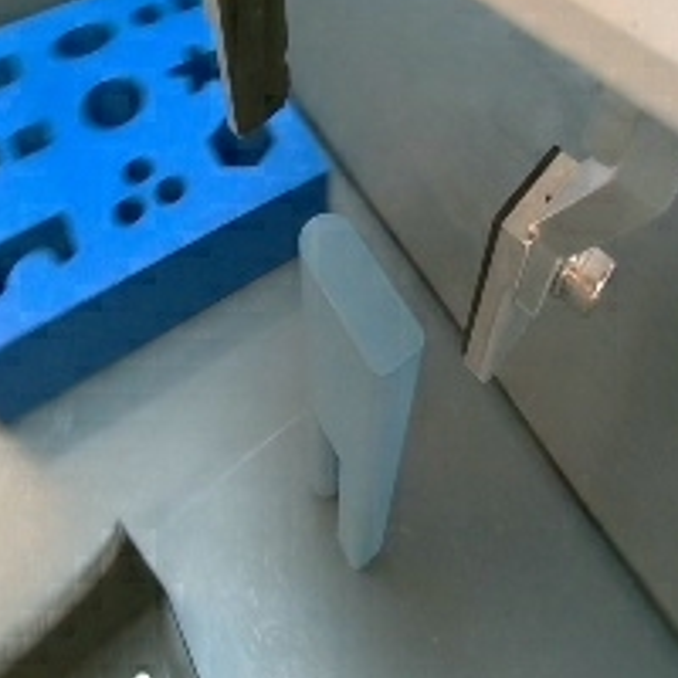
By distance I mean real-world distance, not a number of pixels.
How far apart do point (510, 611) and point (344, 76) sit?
298 millimetres

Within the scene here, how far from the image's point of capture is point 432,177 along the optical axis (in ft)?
1.161

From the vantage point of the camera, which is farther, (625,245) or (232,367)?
(232,367)

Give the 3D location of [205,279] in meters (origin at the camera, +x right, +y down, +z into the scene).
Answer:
(-0.085, -0.028, 0.334)

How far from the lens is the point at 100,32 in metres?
0.405

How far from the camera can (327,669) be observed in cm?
26.3

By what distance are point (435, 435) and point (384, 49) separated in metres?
0.211

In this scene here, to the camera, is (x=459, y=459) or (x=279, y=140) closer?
(x=459, y=459)

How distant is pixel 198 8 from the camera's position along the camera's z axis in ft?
1.348

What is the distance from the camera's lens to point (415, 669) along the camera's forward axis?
10.40 inches

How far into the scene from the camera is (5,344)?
27.8 centimetres

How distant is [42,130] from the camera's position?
355 mm

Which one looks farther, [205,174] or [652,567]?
[205,174]

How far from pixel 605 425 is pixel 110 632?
10.39 inches

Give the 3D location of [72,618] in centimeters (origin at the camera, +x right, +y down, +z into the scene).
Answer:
(-11.1, 8.7, 22.1)

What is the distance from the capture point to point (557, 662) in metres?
0.267

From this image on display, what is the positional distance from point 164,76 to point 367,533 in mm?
281

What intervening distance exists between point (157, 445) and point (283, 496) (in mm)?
78

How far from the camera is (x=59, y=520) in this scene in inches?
11.42

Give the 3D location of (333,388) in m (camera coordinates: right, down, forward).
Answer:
(-0.002, 0.014, 0.197)

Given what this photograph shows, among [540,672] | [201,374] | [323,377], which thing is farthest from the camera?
[201,374]

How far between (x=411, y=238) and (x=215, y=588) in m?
0.207

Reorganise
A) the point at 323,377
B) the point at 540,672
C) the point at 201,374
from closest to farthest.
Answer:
the point at 323,377 → the point at 540,672 → the point at 201,374
